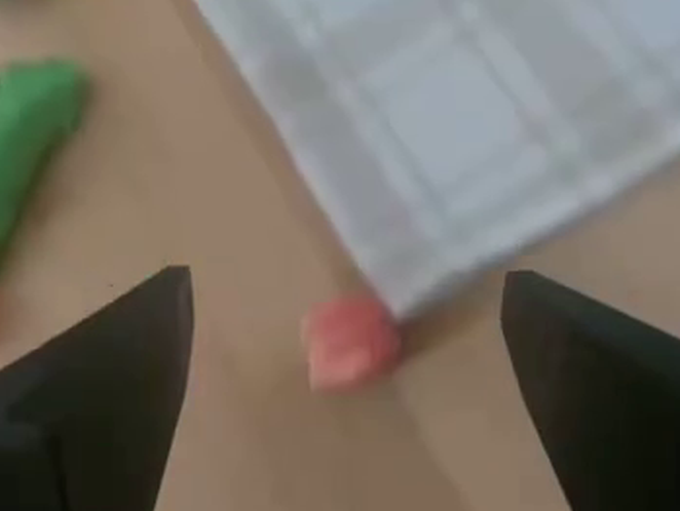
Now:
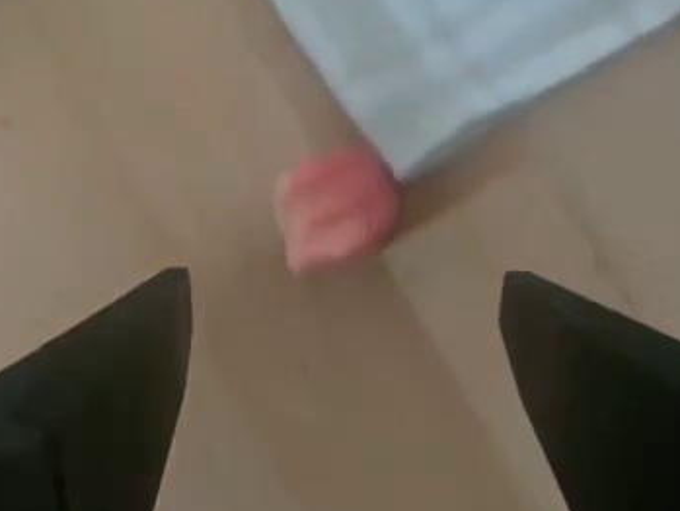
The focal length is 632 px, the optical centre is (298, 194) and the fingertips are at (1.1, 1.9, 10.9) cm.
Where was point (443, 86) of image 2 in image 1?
[430, 243]
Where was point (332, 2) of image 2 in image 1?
[345, 179]
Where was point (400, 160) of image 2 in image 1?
[396, 302]
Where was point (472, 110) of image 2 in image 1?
[453, 262]
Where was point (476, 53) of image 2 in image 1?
[458, 217]
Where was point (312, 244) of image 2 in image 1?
[328, 368]
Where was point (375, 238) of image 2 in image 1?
[380, 364]
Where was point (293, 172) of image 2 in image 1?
[313, 312]
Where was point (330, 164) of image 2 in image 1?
[341, 306]
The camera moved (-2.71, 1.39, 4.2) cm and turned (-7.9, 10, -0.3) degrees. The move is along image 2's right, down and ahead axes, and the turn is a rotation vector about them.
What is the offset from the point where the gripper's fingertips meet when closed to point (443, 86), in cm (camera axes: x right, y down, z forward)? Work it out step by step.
In image 1: (430, 243)
Lens distortion: small
With the camera's turn undone = (430, 243) rotated by (7.9, -10, 0.3) degrees = (318, 156)
Shift in x = 318 − 443 = -125 px
Pixels from centre = 318 − 298 = 20 px
Depth = (focal length × move right − pixels from centre × move ahead) ÷ shift = (632 × (-2.71) − 20 × 4.2) ÷ (-125) = (-1712.72 − 84) ÷ (-125) = -1796.72 ÷ (-125) = 14.4 cm
Right of the camera = (x − centre x) × depth ÷ focal length = (443 − 298) × 14.4 ÷ 632 = 3.3 cm
Down from the camera = (y − centre y) × depth ÷ focal length = (86 − 194) × 14.4 ÷ 632 = -2.5 cm
Offset = (right, down, depth) − fingertips = (3.3, -2.5, 14.4) − (1.1, 1.9, 10.9) = (2.2, -4.4, 3.5) cm
Between the fingers? no
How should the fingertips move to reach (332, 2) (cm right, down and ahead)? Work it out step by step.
In image 1: (345, 179)
Lens distortion: small
With the camera's turn undone = (345, 179) rotated by (7.9, -10, 0.3) degrees = (234, 91)
Shift in x = 234 − 332 = -98 px
Pixels from centre = 234 − 298 = -64 px
Depth = (focal length × move right − pixels from centre × move ahead) ÷ shift = (632 × (-2.71) − (-64) × 4.2) ÷ (-98) = (-1712.72 − (-268.8)) ÷ (-98) = -1443.92 ÷ (-98) = 14.7 cm
Right of the camera = (x − centre x) × depth ÷ focal length = (332 − 298) × 14.7 ÷ 632 = 0.8 cm
Down from the camera = (y − centre y) × depth ÷ focal length = (2 − 194) × 14.7 ÷ 632 = -4.5 cm
Offset = (right, down, depth) − fingertips = (0.8, -4.5, 14.7) − (1.1, 1.9, 10.9) = (-0.3, -6.4, 3.8) cm
Between the fingers? no
